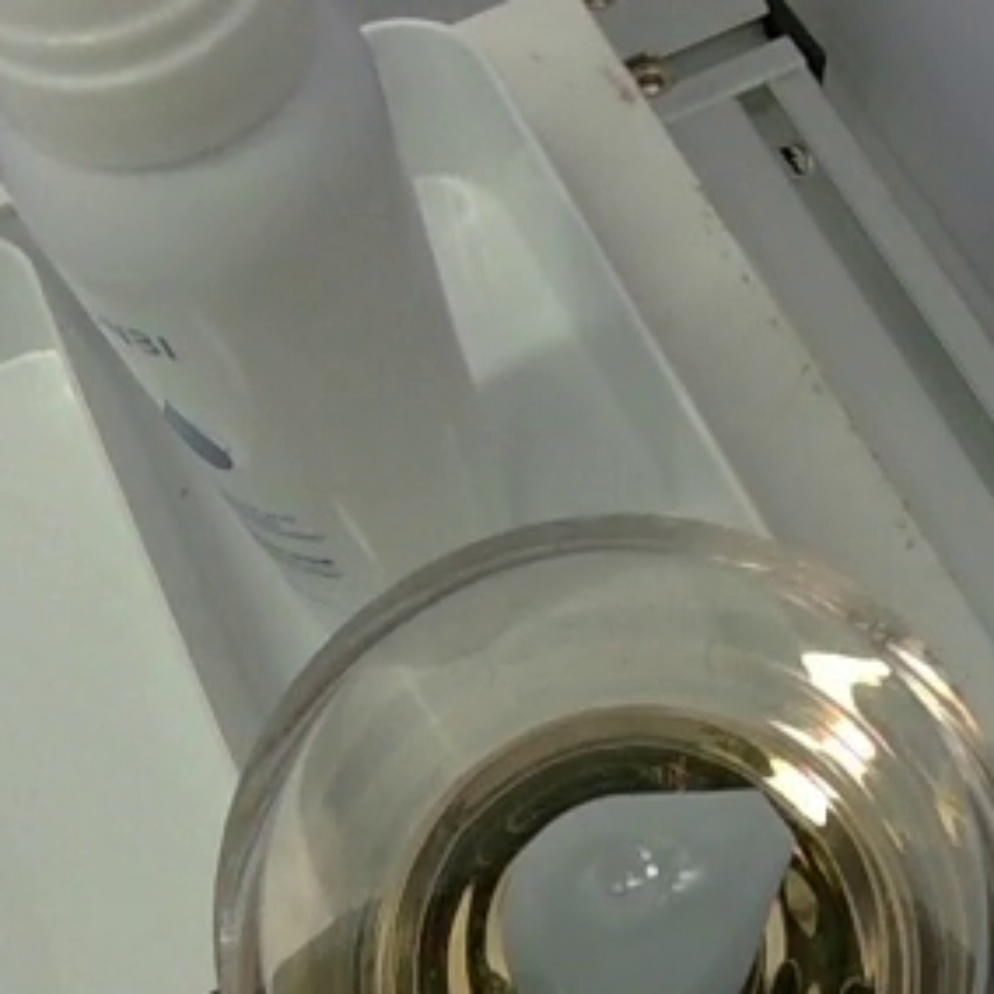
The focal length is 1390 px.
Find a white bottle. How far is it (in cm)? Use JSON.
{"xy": [187, 110], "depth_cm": 13.2}
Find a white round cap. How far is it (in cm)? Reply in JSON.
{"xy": [124, 5], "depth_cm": 12.4}
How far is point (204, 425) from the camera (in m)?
0.180
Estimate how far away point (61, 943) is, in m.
0.240
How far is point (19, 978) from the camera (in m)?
0.238
